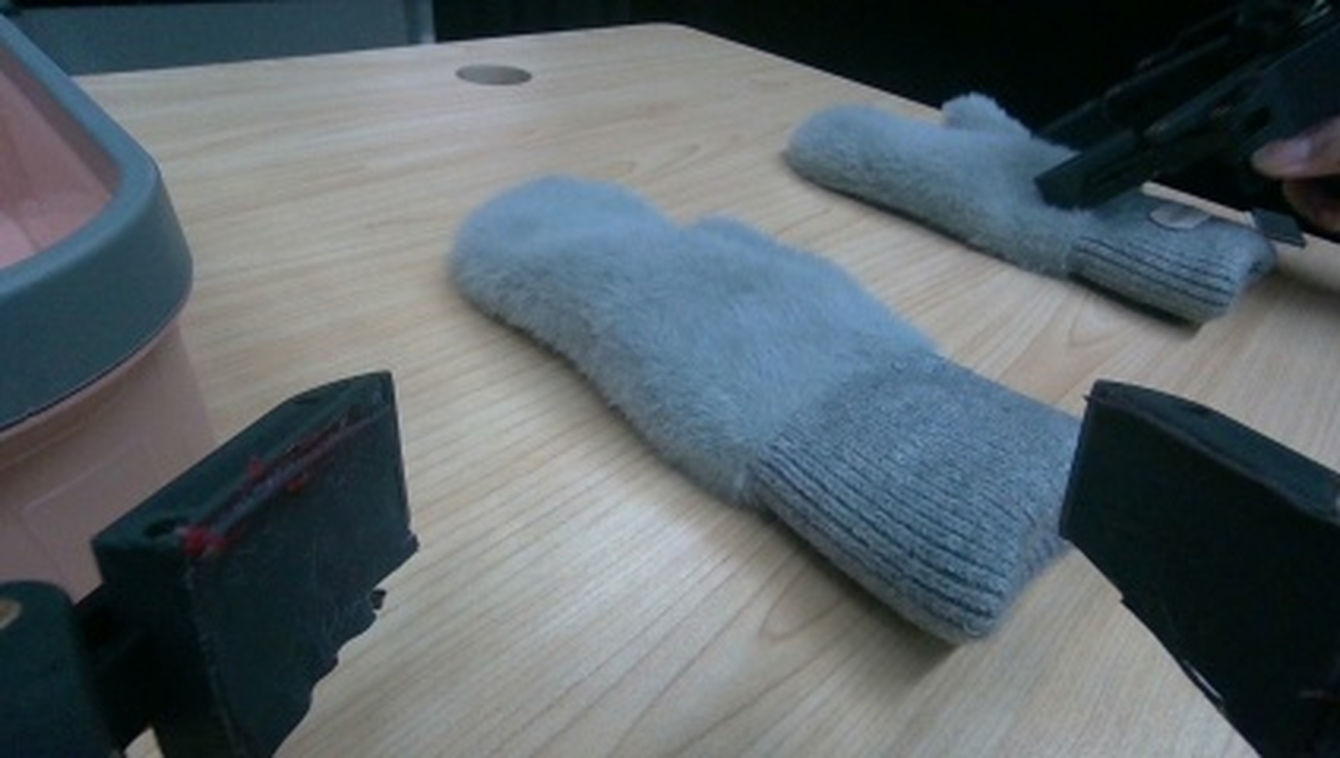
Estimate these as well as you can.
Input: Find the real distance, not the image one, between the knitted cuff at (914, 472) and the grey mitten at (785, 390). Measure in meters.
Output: 0.041 m
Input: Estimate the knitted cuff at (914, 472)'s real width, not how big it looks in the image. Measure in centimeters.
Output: 6.0 cm
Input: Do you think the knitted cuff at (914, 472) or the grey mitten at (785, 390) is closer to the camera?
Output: the knitted cuff
